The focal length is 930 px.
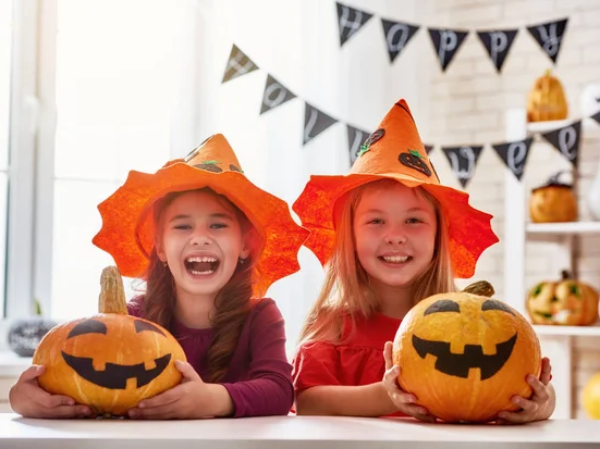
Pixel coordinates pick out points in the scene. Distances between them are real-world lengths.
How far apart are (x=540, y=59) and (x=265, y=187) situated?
1.52 m

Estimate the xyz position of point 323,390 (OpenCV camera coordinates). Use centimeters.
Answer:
(5, 32, 176)

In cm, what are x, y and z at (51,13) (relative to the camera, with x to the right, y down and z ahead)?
(-99, -85, 369)

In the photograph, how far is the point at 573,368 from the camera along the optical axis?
415 centimetres

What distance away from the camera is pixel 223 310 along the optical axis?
5.89 ft

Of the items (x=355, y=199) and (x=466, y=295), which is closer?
(x=466, y=295)

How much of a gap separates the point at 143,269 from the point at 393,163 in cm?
56

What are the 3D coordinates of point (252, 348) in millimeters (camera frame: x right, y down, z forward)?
(-88, 228, 1702)

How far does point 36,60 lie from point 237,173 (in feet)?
7.51

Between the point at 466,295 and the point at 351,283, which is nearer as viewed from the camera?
the point at 466,295

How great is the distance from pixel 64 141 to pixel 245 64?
1.03m

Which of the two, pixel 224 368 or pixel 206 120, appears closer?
pixel 224 368

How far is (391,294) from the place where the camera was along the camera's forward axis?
2053mm

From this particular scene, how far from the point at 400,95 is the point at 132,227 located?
276cm

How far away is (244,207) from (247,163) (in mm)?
2097

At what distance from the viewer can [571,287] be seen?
3861 millimetres

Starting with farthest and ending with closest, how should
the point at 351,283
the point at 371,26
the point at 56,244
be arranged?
the point at 371,26 > the point at 56,244 > the point at 351,283

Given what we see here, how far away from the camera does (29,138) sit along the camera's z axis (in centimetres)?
363

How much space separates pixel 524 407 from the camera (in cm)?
126

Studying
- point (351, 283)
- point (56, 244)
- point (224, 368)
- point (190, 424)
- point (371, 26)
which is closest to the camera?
point (190, 424)

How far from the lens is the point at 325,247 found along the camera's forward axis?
2.13m

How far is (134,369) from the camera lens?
1.27m

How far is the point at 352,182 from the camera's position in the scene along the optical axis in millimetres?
1954
